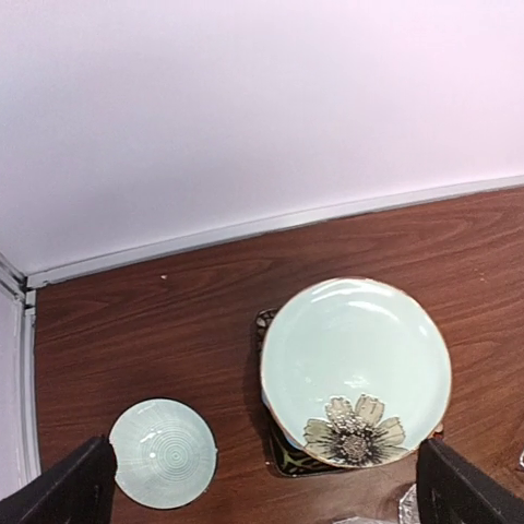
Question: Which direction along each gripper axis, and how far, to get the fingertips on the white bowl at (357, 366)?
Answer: right 93mm / down 145mm / forward 223mm

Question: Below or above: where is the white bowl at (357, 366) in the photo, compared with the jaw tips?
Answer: above

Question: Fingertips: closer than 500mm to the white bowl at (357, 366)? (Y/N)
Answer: Y

